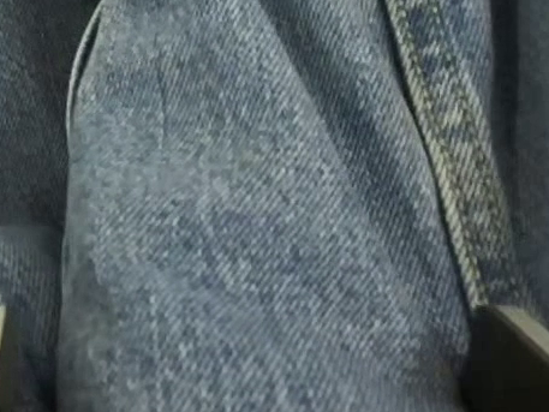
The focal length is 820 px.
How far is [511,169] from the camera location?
175 millimetres

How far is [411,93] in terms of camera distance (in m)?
0.17

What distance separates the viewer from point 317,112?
0.17 metres

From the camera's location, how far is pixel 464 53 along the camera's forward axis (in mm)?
172

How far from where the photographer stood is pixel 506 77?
18.0 cm

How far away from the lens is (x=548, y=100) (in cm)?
17.1
